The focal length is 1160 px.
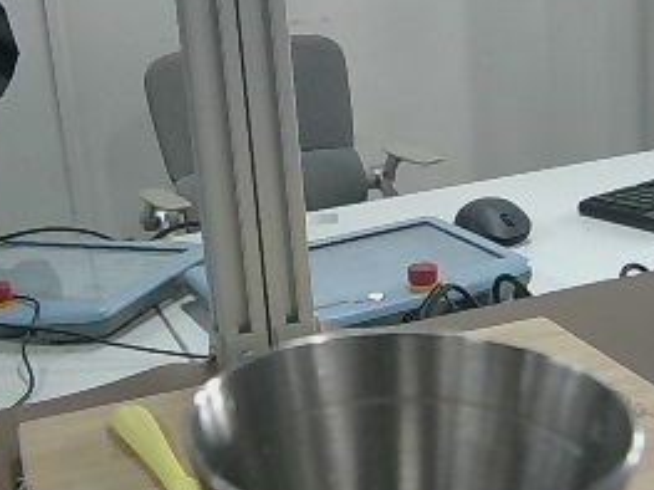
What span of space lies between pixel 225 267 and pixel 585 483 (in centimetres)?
50.1

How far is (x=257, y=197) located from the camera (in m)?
0.702

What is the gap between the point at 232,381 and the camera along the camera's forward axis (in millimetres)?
229

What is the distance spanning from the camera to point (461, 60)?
289.3 centimetres

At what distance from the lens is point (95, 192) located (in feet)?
8.584

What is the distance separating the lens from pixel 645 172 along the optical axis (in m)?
1.516

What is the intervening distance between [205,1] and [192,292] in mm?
541

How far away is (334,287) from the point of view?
1.109 metres

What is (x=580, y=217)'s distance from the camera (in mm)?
1365

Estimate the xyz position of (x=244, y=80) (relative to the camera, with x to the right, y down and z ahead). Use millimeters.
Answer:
(-49, -97, 683)

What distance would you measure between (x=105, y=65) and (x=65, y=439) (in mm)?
2035

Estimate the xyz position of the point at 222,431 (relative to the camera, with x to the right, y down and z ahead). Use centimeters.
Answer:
(-2.0, 3.6, 22.2)

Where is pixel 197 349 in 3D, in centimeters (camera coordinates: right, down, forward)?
(-11.9, 9.6, 106.2)

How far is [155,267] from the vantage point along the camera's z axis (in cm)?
120.7

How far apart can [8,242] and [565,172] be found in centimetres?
73.3

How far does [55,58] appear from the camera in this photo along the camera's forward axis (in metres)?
2.513
